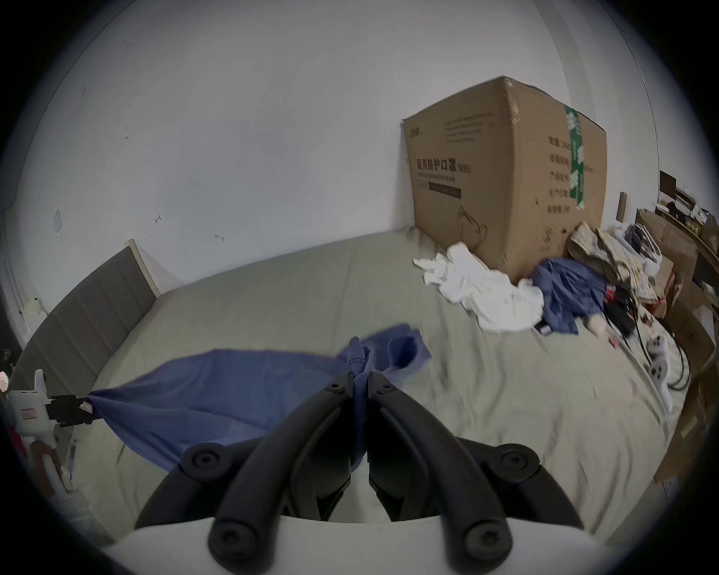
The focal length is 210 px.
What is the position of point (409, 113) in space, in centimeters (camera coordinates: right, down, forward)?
(21.5, -75.3, 69.8)

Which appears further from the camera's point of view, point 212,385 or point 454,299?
point 454,299

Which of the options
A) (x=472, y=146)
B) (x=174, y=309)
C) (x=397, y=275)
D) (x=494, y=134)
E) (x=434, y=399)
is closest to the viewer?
(x=434, y=399)

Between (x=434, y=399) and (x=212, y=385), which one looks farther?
(x=212, y=385)

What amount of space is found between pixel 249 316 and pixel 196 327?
0.22 meters

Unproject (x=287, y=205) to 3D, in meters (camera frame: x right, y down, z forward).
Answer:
(-0.314, -0.360, 0.851)

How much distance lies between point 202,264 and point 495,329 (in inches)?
48.26

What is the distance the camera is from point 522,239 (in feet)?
1.26

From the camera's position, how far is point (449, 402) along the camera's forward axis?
27.0 centimetres

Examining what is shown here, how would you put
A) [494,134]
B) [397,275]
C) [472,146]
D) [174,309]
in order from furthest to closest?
[174,309] → [397,275] → [472,146] → [494,134]

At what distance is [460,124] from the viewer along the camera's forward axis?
1.313 ft

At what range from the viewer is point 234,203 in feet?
2.62

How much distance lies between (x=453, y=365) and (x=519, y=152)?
0.42 metres

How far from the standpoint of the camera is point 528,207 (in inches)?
13.43

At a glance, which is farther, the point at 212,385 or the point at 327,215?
the point at 327,215

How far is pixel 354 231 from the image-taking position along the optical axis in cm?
95.8

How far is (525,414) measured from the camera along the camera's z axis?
0.697 feet

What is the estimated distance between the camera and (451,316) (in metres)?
0.42

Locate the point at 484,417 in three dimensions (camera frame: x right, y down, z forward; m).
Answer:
(0.179, 0.184, 0.234)

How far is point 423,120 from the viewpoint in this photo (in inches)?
22.15

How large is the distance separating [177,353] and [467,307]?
0.77 metres

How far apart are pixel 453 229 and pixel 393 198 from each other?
0.39 metres

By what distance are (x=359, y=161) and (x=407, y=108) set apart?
1.097 ft
